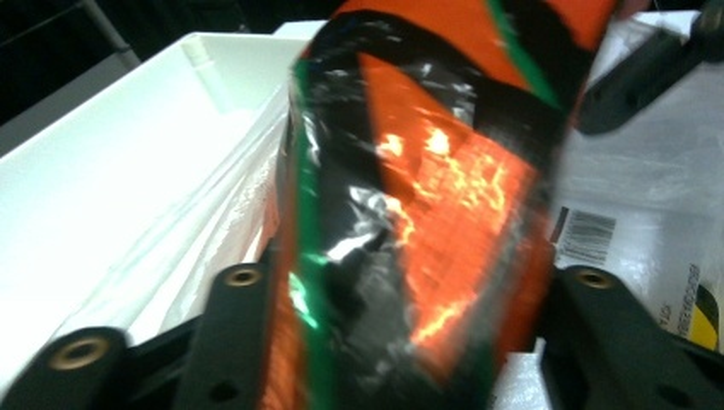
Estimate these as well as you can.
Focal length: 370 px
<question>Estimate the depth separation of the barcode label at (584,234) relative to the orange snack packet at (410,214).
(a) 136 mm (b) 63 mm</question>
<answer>(a)</answer>
